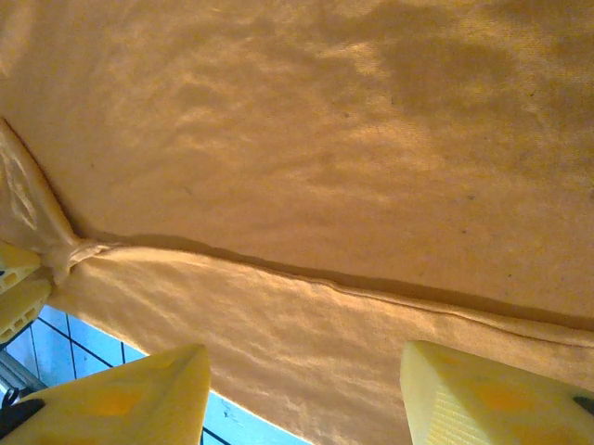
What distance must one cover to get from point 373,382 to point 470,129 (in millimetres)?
128

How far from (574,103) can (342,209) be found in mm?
96

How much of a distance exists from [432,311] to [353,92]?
10.2 centimetres

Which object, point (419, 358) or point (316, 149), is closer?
point (419, 358)

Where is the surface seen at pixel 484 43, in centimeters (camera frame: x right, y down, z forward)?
(6.7, -6.6, 13.0)

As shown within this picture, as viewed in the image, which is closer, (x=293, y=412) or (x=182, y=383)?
(x=182, y=383)

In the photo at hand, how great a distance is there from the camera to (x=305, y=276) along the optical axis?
19.6cm

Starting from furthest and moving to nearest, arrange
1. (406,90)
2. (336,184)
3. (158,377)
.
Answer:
(336,184)
(406,90)
(158,377)

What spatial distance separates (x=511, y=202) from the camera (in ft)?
0.447

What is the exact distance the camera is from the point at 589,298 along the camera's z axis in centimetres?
12.9

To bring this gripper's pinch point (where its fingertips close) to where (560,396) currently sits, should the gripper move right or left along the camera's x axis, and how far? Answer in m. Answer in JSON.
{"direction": "right", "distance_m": 0.043}

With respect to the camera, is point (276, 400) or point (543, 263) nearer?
point (543, 263)

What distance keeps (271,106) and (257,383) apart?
0.554 feet

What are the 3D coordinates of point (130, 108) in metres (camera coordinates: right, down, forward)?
(-0.114, -0.081, 0.249)

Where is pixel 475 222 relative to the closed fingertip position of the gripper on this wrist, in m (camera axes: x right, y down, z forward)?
(0.069, -0.036, 0.052)

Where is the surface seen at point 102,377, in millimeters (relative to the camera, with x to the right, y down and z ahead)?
(-39, 30, 73)

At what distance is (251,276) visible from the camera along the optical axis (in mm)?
218

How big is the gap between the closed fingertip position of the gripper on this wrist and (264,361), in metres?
0.142

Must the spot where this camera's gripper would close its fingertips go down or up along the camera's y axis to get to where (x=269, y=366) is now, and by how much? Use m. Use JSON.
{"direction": "down", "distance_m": 0.051}

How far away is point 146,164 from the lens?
0.251 meters

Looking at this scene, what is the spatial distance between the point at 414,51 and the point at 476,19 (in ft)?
0.076

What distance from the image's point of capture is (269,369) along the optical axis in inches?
8.82

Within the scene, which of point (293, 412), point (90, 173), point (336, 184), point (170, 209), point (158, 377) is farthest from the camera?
point (90, 173)

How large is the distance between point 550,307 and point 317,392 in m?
0.127

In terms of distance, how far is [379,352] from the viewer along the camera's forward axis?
0.180m

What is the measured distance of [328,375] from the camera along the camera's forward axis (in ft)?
0.657

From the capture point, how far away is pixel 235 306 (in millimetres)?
232
